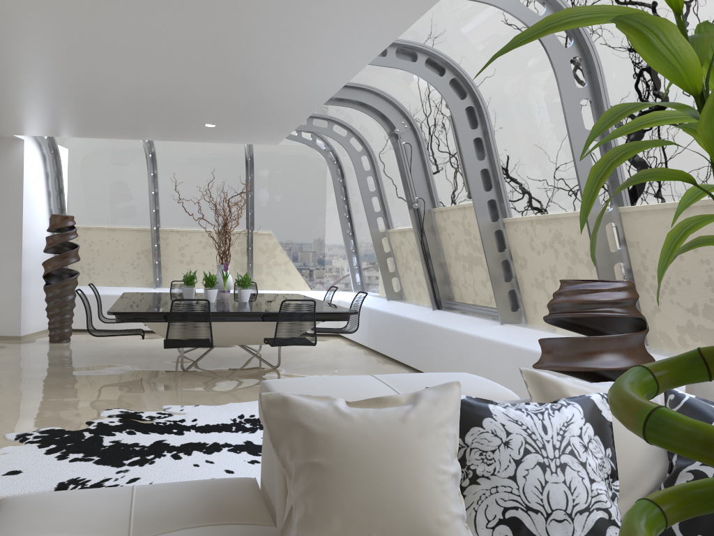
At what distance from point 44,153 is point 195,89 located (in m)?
4.92

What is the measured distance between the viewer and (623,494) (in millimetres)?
1910

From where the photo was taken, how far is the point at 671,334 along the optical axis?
13.9ft

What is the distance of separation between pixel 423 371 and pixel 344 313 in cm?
124

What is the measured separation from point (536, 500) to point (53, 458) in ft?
10.9

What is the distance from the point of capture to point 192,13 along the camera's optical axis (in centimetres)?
407

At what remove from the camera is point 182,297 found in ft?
25.8

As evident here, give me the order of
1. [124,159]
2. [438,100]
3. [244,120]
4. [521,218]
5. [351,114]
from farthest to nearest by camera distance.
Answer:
[124,159] > [351,114] > [244,120] > [438,100] > [521,218]

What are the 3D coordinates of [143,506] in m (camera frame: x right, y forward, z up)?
(-0.71, 2.06, -0.79)

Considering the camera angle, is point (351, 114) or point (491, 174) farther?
point (351, 114)

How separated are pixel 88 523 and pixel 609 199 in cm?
202

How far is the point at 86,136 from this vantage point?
8552 millimetres

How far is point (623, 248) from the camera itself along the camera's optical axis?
14.6 ft

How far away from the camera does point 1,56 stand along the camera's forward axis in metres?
5.08

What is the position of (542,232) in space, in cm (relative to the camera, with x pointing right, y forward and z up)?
(159, 532, 31)

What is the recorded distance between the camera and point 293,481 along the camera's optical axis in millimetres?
1684

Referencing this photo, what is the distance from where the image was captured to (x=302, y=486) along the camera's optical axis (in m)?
1.64

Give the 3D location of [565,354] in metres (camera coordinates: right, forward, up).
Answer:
(1.17, 3.48, -0.49)

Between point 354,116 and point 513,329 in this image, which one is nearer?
point 513,329

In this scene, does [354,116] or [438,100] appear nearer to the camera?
[438,100]

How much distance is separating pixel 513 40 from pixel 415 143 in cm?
689

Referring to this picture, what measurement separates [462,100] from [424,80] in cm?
40

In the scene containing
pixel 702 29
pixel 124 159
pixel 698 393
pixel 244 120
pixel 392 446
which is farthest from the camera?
pixel 124 159
